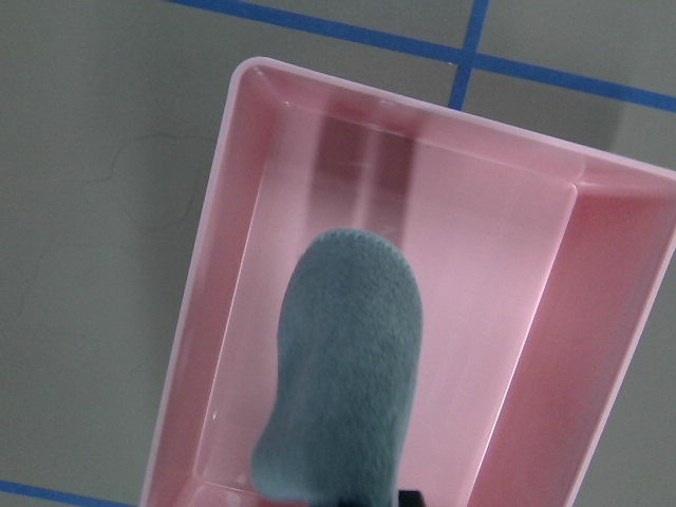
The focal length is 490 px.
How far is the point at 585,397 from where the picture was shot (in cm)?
29.4

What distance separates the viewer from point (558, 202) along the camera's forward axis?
0.352 metres

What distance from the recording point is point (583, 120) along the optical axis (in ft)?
1.129

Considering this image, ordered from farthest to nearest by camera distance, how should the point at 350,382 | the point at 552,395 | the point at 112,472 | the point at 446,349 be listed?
the point at 112,472 → the point at 446,349 → the point at 552,395 → the point at 350,382

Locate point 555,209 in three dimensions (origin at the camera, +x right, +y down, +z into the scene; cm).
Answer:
(15.6, -3.1, 35.3)

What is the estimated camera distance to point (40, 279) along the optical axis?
367 mm

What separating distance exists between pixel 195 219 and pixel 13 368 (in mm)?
190

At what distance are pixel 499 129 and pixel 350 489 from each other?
184 millimetres

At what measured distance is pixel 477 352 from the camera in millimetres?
373

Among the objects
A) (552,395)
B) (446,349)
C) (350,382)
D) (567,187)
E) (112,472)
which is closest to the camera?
(350,382)

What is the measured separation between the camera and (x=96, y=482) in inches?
15.66

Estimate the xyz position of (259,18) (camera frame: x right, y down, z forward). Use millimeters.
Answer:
(-54, -159, 332)

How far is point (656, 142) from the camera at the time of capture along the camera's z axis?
1.138 ft

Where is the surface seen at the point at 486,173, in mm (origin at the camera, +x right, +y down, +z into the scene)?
(104, -56, 347)

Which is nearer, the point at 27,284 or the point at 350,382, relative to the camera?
the point at 350,382

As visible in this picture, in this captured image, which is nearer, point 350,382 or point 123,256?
point 350,382

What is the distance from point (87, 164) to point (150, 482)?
220mm

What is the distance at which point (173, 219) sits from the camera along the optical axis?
358 millimetres

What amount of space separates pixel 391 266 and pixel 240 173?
119mm

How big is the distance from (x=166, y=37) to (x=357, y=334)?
0.264 m

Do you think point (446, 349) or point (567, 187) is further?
point (446, 349)

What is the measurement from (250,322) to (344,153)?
14.3 centimetres

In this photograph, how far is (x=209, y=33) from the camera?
334 millimetres
